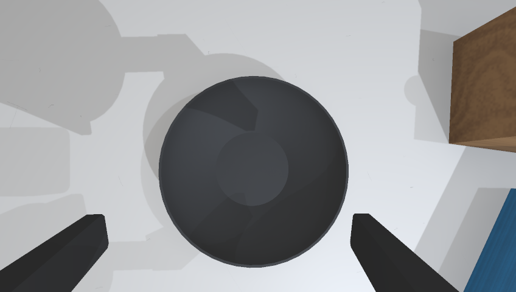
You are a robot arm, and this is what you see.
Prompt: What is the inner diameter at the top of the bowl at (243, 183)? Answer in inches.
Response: 4.6 inches

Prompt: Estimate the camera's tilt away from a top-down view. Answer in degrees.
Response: 8°

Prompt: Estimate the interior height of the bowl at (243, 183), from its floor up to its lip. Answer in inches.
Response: 1.4 inches

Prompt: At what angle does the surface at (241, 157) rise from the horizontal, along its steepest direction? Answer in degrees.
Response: 0°

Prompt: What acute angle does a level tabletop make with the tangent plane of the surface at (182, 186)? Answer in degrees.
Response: 49°

